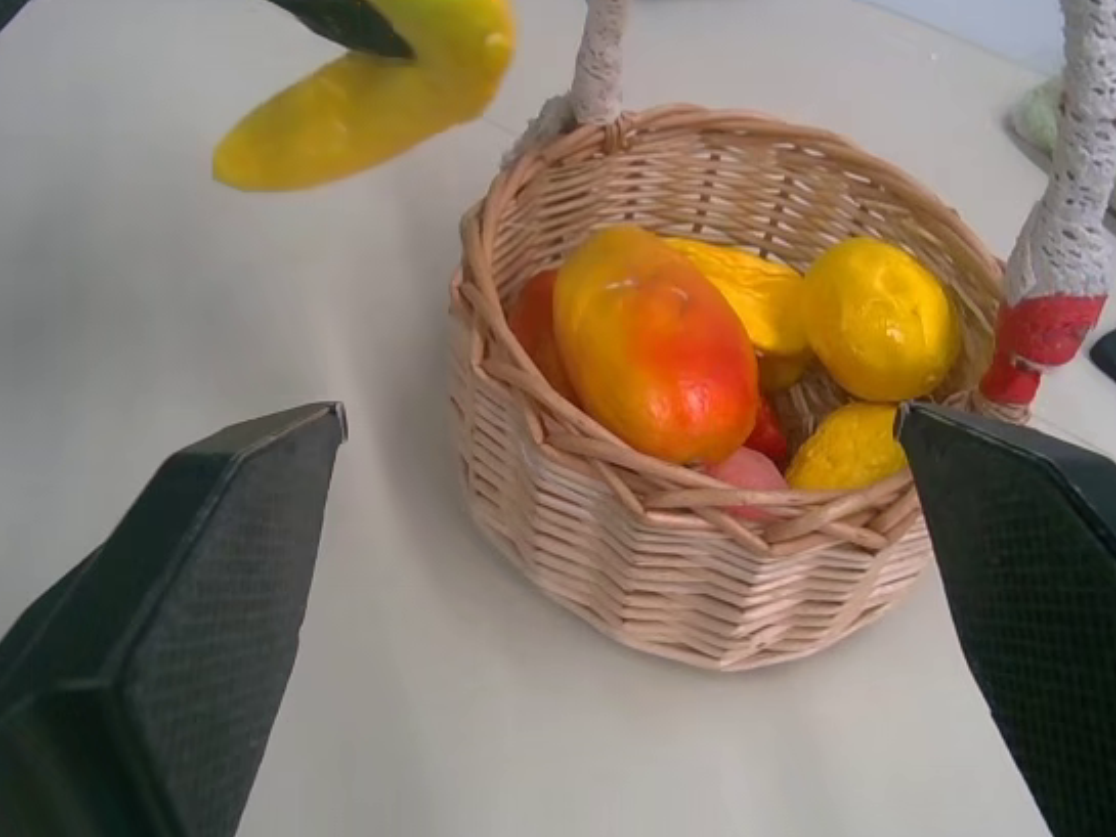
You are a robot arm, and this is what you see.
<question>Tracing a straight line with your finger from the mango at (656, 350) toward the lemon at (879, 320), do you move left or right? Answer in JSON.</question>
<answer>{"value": "right"}</answer>
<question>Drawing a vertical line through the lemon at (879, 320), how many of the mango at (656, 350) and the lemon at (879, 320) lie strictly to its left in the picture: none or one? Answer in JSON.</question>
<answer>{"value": "one"}</answer>
